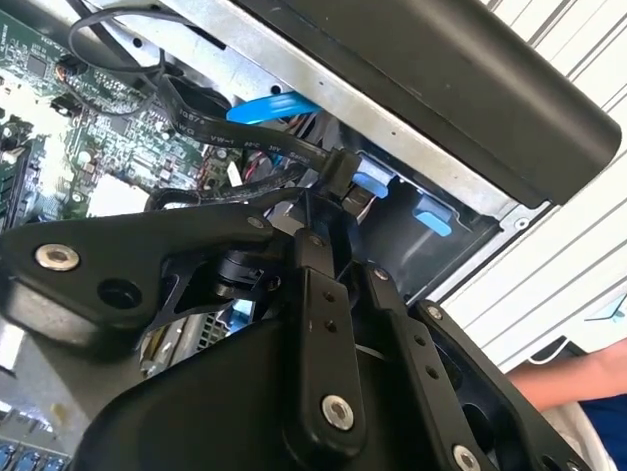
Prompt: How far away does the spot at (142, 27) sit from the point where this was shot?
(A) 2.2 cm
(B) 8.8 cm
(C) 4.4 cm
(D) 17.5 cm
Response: (D)

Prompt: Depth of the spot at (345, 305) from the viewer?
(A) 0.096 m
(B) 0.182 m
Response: (A)

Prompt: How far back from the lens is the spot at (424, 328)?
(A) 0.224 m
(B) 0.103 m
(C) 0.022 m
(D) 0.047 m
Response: (B)

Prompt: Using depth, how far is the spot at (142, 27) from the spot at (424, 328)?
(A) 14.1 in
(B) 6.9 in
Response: (B)

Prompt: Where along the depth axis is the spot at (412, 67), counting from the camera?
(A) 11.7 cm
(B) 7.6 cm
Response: (A)

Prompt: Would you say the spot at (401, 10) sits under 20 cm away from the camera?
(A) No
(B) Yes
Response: (B)

